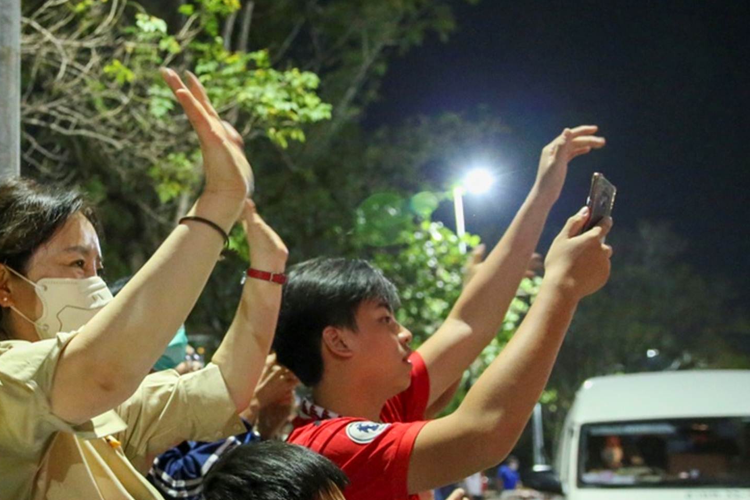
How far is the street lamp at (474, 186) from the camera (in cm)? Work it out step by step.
Edges: (491, 172), (456, 232)
Physical size: about 32.5 cm
Apparent size = sqrt((491 - 456)^2 + (232 - 172)^2) = 69 px
Focal length: about 1080 px
Distance from the camera = focal length * physical size / apparent size = 1080 * 32.5 / 69 = 508.7 cm
